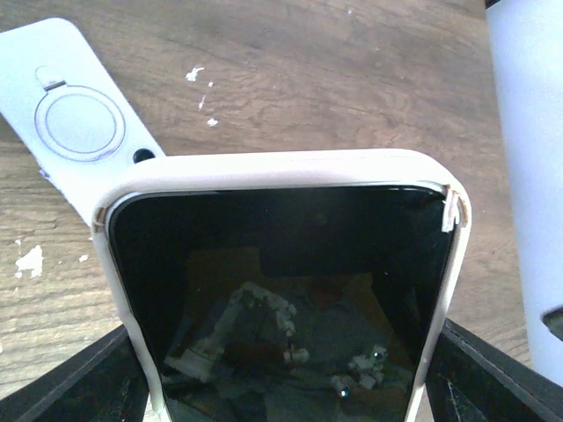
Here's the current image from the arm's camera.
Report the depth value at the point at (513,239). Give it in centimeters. 53 cm
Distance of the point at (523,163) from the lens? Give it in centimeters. 57 cm
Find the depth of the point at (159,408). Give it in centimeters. 9 cm
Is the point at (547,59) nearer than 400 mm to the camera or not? no
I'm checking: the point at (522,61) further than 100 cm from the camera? no
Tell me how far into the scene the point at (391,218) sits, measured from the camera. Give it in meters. 0.07 m
